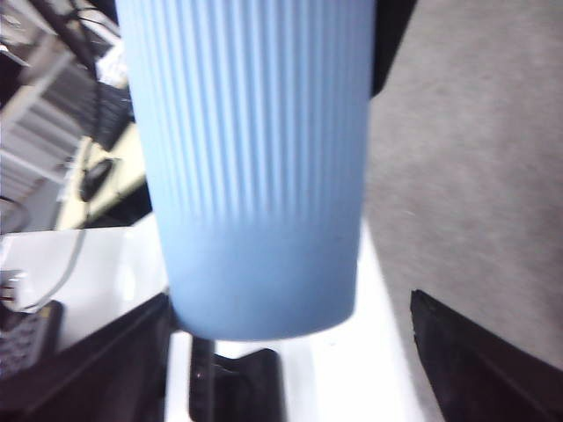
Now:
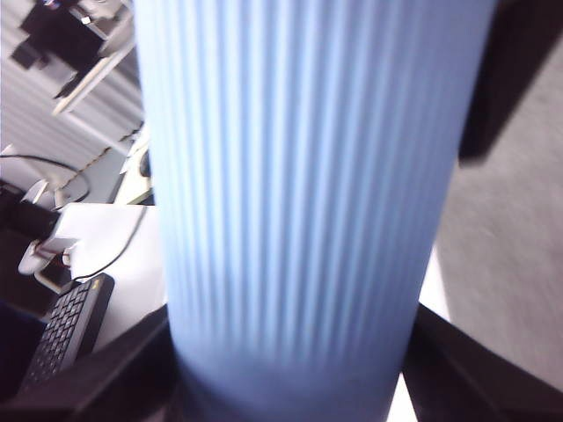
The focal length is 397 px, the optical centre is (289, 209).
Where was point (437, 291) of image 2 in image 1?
[375, 269]
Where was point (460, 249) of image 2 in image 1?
[389, 230]
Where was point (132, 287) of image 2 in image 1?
[83, 315]
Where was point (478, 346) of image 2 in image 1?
on the gripper
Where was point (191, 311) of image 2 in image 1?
moved
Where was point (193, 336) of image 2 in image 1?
moved
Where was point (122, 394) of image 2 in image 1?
on the gripper
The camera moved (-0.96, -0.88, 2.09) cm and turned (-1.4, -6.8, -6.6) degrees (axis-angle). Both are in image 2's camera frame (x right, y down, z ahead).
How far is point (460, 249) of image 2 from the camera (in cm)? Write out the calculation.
In image 1: (389, 230)
Lens distortion: small
Without the rotation = (389, 230) rotated by (1.4, 6.8, 6.6) degrees = (438, 235)
Disparity in x = 438 - 460 = -22 px
Pixels from centre = 438 - 289 = 149 px
Depth = (focal length * move right - pixels from centre * move ahead) / disparity = (397 * (-0.96) - 149 * 2.09) / (-22) = (-381.12 - 311.41) / (-22) = -692.53 / (-22) = 31.5 cm
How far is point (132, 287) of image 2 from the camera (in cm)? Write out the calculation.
In image 1: (83, 315)
Lens distortion: small
Without the rotation = (83, 315) rotated by (1.4, 6.8, 6.6) degrees = (131, 279)
Disparity in y = 279 - 287 = -8 px, too small to triangulate
Depth ~ 65.5 cm
